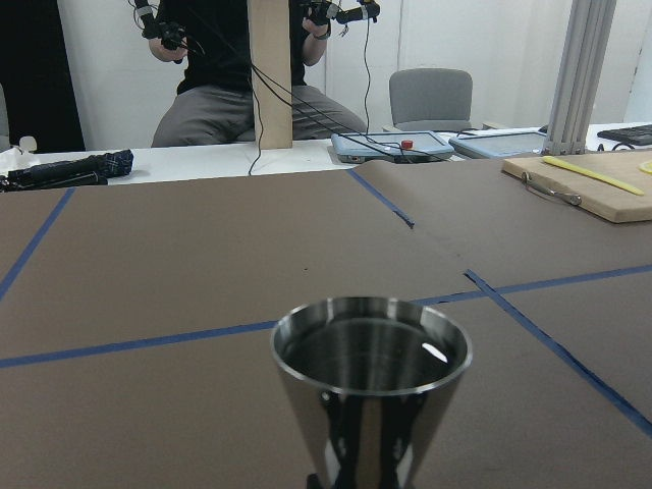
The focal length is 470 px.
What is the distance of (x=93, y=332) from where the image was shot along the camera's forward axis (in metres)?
0.354

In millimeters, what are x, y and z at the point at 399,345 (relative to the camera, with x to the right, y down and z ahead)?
(31, 41, 198)

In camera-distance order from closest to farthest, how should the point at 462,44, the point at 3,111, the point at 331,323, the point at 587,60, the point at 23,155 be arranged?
the point at 331,323, the point at 587,60, the point at 23,155, the point at 3,111, the point at 462,44

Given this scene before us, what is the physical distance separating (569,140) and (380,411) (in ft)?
2.621

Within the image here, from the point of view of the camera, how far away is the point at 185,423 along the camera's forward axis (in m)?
0.274

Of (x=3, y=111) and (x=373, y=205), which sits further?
(x=3, y=111)

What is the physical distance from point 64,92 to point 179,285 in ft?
6.927

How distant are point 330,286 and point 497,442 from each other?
19.5 cm

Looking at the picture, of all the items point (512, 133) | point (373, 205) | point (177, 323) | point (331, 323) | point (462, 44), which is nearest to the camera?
point (331, 323)

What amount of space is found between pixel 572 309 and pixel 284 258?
0.847 ft

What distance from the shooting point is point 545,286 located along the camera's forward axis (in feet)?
1.379

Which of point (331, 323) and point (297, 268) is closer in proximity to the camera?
point (331, 323)

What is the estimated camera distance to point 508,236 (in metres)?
0.517

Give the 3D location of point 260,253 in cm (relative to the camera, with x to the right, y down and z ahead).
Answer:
(-6.7, 0.6, 47.8)

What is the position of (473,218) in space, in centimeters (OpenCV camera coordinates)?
(17.5, -3.4, 56.6)

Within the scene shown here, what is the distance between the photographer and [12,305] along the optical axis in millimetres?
388

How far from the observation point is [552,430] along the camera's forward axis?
0.270 m

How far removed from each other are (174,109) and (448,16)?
1861 millimetres

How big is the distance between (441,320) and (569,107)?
2.405ft

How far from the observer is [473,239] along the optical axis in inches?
20.11

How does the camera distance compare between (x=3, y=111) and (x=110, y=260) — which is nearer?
(x=110, y=260)

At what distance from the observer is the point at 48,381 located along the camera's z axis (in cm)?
30.5

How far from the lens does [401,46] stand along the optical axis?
103.42 inches
